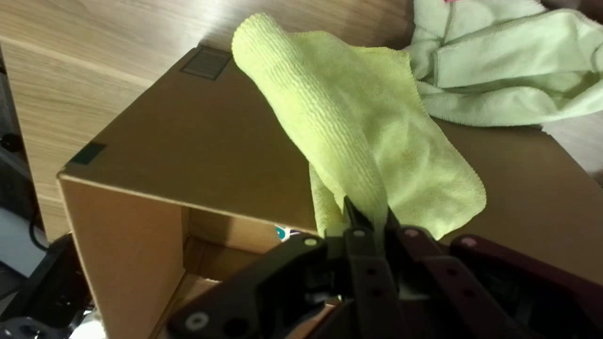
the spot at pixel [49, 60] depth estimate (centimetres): 45.6
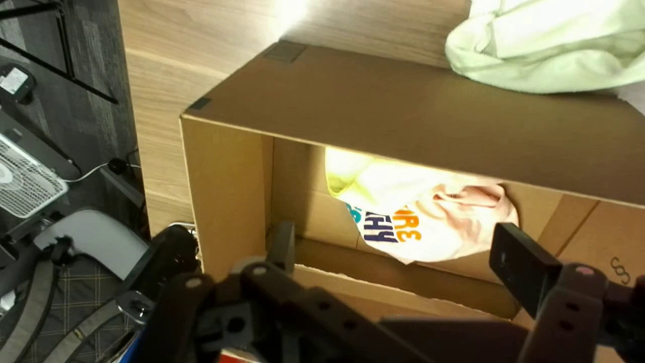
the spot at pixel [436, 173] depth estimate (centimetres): 48.9
